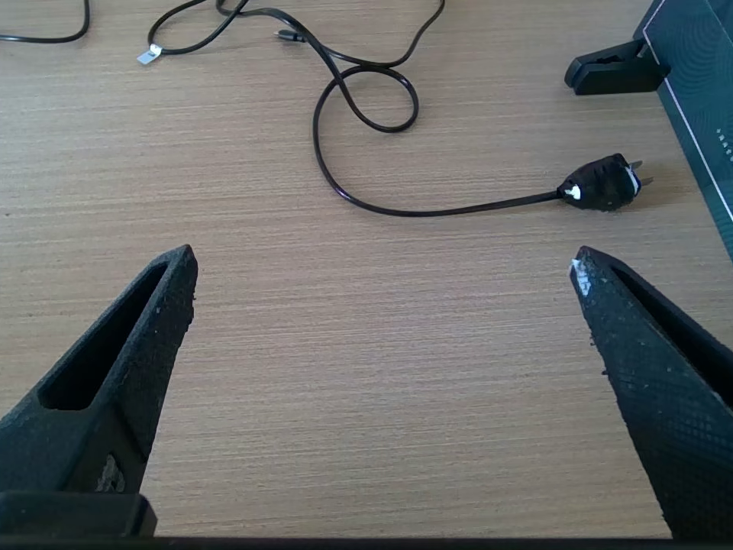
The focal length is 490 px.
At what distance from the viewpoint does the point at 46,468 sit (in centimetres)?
6.2

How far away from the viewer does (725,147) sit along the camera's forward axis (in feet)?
0.94

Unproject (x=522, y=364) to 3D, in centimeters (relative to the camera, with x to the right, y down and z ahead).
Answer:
(8.0, 4.6, 25.7)

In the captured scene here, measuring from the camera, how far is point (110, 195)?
0.29m

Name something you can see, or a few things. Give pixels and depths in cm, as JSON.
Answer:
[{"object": "black plug", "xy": [601, 188], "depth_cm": 29.0}]

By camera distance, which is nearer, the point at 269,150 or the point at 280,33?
the point at 269,150

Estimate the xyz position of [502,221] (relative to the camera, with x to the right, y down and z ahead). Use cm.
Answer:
(7.9, -3.1, 29.3)

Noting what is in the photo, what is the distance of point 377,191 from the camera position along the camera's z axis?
11.73 inches

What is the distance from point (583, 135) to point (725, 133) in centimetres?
7.4

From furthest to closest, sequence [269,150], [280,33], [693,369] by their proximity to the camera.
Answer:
[280,33]
[269,150]
[693,369]

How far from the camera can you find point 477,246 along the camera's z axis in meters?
0.28

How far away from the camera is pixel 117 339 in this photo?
8.7 cm

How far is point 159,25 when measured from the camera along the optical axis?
13.87 inches

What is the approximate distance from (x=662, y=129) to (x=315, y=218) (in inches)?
9.22

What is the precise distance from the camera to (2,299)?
26.1 centimetres

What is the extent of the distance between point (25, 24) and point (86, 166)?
149 mm

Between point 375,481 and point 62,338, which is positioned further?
point 62,338

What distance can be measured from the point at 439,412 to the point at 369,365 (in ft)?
0.14
